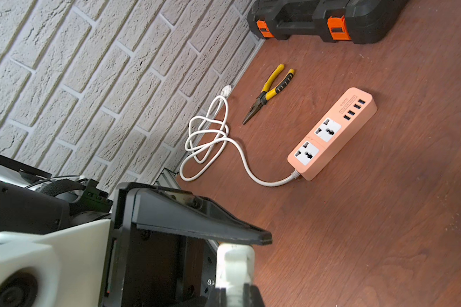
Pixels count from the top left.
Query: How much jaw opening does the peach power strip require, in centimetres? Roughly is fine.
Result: 6
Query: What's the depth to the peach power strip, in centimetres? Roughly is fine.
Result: 39
